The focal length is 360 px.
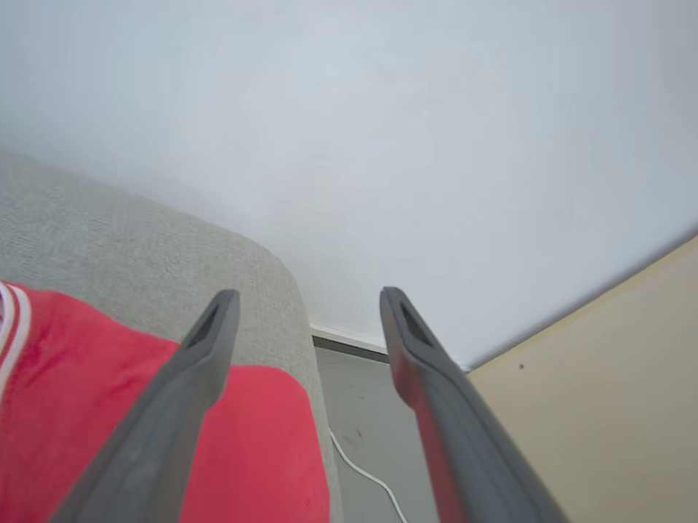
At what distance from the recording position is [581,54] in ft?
1.561

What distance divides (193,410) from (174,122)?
0.436 meters

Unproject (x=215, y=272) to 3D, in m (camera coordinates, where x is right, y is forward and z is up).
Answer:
(-0.121, 0.317, -0.009)

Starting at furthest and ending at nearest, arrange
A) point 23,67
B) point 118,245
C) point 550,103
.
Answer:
point 550,103, point 23,67, point 118,245

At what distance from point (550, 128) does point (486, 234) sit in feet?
0.612

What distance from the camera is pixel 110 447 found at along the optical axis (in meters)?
0.058

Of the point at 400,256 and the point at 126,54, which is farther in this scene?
the point at 400,256

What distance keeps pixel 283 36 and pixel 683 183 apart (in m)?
0.703

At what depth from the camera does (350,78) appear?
437 millimetres

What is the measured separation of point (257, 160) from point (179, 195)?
119 mm

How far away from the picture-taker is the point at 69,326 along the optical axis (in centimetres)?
16.5

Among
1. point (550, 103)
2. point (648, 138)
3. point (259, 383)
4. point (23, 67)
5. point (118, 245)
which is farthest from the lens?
point (648, 138)

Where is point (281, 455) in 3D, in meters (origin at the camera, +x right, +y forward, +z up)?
(-0.040, 0.200, -0.115)

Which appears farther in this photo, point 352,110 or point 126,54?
point 352,110

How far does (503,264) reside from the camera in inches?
27.92

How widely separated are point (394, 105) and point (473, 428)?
0.463 m

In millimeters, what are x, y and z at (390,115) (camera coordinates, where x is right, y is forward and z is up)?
(53, 475, 186)

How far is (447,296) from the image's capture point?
0.743 metres

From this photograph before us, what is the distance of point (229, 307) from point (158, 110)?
407mm

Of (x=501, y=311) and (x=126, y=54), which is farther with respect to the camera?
(x=501, y=311)

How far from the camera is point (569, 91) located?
1.653ft

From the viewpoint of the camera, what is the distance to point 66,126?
1.296 ft

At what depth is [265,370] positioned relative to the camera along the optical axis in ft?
0.812
